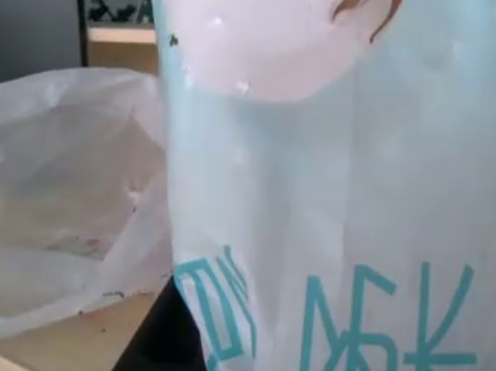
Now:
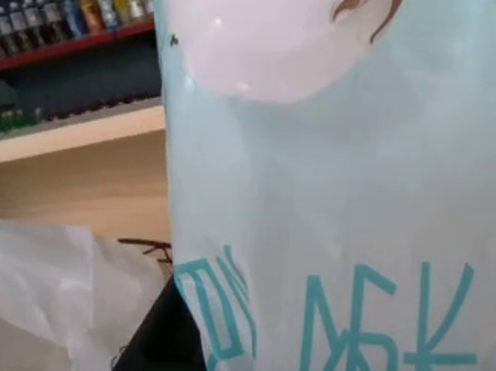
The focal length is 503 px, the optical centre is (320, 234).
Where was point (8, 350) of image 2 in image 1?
[139, 150]
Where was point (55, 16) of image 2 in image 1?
out of view
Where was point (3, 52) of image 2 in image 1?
out of view
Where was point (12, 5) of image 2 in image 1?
out of view
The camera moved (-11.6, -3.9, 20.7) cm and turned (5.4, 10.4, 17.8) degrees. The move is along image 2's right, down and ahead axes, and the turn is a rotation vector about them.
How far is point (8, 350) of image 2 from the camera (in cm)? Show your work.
In image 1: (139, 150)
Lens distortion: small
Without the rotation = (139, 150) rotated by (-5.4, -10.4, -17.8) degrees = (19, 271)
Parallax in y = 271 - 350 = -79 px
Pixels from centre = 271 - 234 = 37 px
Depth = (focal length * move down - pixels from centre * move ahead) / parallax = (503 * (-3.9) - 37 * 20.7) / (-79) = (-1961.7 - 765.9) / (-79) = -2727.6 / (-79) = 34.5 cm
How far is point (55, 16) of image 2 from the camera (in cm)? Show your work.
In image 1: out of view, so can't triangulate
Depth by eye ≈ 205.0 cm
